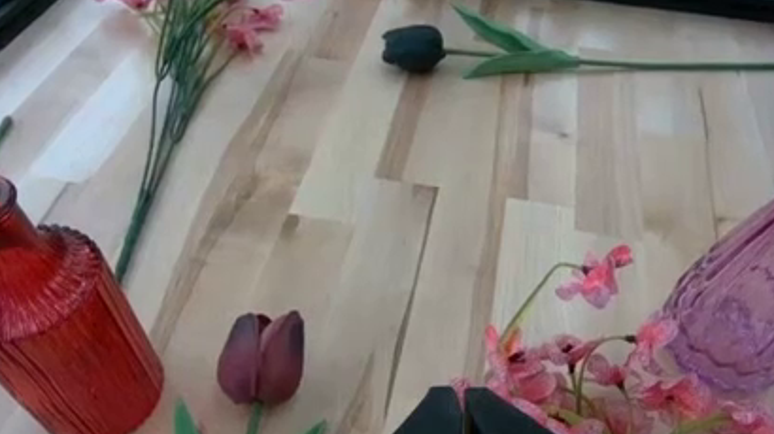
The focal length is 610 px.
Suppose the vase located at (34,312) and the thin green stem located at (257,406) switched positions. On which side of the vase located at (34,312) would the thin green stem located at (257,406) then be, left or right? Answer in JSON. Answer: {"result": "left"}
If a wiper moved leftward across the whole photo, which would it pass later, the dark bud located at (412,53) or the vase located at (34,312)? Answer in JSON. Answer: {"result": "the vase"}
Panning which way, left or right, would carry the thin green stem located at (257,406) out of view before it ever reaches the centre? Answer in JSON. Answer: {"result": "right"}
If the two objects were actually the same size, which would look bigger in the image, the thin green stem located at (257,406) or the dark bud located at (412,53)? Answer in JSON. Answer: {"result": "the thin green stem"}
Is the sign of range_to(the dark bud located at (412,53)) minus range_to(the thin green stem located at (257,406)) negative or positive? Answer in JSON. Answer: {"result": "positive"}
